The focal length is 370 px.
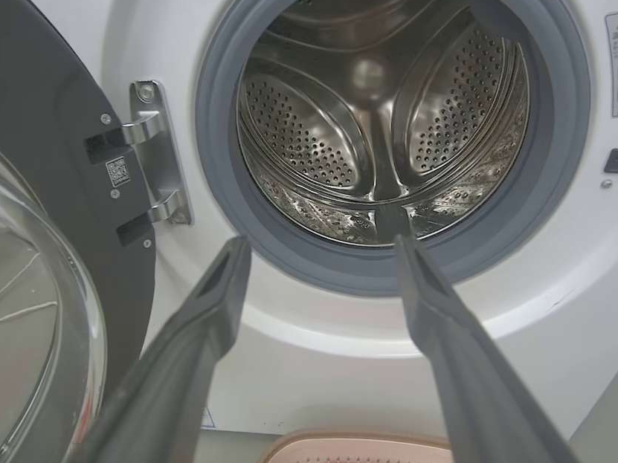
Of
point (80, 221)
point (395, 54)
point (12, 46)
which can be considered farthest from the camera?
point (395, 54)

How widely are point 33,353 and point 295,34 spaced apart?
586mm

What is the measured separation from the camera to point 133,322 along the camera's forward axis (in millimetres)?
342

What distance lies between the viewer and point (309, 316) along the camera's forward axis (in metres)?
0.446

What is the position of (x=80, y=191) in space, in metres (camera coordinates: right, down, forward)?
(-0.165, -0.029, 0.269)

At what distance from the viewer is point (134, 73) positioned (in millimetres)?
311

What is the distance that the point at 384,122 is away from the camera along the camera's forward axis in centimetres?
69.7

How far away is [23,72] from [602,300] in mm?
526

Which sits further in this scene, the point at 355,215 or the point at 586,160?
the point at 355,215

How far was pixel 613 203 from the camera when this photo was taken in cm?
32.1

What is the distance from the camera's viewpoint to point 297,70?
0.660 metres

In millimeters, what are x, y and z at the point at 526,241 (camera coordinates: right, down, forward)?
(221, 10, 357)

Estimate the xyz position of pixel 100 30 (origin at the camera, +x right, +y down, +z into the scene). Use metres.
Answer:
(-0.159, -0.153, 0.278)

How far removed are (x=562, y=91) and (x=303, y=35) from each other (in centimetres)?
46.8

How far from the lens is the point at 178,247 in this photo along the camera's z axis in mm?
408

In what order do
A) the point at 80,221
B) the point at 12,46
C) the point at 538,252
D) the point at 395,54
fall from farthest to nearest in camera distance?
the point at 395,54, the point at 538,252, the point at 80,221, the point at 12,46

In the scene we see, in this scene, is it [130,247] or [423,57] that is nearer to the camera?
[130,247]

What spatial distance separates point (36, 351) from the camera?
0.271 m

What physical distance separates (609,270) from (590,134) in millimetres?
140

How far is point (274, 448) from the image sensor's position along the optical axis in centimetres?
43.9

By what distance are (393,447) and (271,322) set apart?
21.5cm

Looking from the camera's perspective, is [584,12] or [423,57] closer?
[584,12]

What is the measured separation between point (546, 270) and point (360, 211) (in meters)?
0.426
